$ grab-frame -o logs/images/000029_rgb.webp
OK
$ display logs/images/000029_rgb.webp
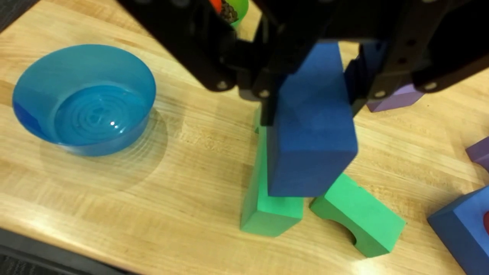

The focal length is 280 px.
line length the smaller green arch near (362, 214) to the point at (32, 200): 315 millimetres
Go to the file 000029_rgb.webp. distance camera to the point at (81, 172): 290 millimetres
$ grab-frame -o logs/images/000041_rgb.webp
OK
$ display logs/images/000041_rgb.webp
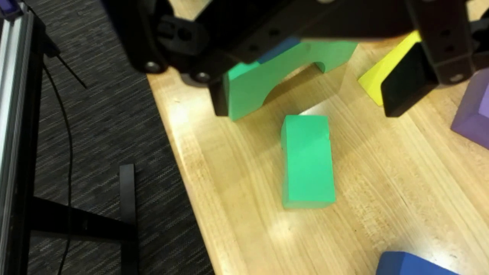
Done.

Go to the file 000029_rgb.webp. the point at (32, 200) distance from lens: 268 millimetres
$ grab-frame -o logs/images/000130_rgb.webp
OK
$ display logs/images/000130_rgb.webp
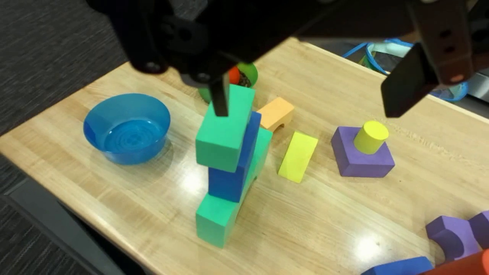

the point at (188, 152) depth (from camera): 436 millimetres
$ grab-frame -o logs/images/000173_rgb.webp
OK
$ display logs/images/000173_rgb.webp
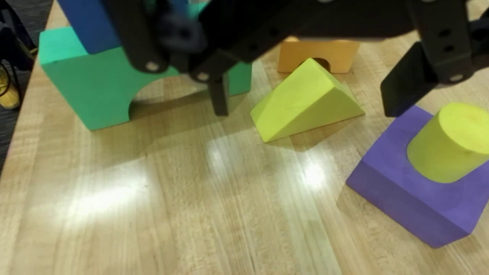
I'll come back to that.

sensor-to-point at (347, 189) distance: 222 millimetres
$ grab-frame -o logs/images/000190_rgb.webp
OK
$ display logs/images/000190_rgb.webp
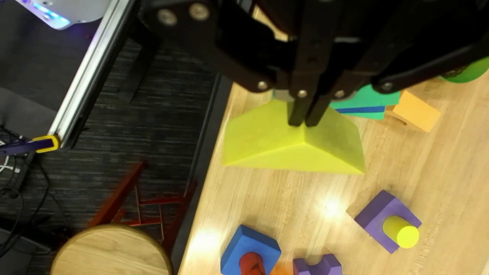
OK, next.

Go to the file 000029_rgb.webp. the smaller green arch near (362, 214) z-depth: 267 millimetres
